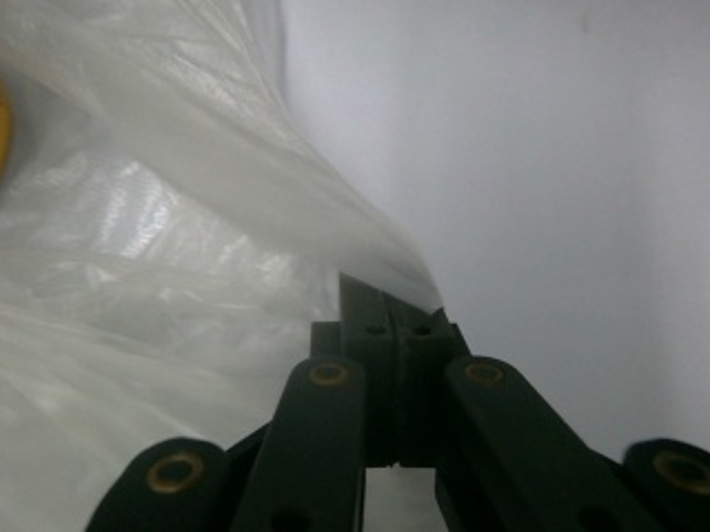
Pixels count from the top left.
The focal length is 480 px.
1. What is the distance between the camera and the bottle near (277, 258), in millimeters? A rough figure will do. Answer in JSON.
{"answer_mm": null}
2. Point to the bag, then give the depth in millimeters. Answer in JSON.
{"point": [138, 222], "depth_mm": 147}
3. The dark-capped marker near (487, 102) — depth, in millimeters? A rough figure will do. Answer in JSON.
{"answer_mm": null}
